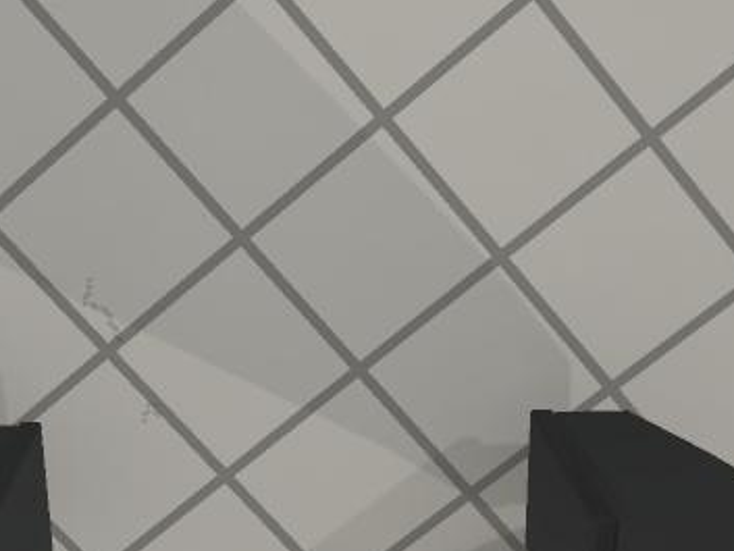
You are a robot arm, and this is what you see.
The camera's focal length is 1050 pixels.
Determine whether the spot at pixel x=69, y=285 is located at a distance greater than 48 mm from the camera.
Yep.
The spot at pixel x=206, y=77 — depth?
It's 109 mm away.
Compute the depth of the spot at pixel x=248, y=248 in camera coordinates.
Looks like 114 mm.
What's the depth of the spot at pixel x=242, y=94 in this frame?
Looks like 109 mm.
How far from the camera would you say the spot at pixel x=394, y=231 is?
114 mm from the camera.
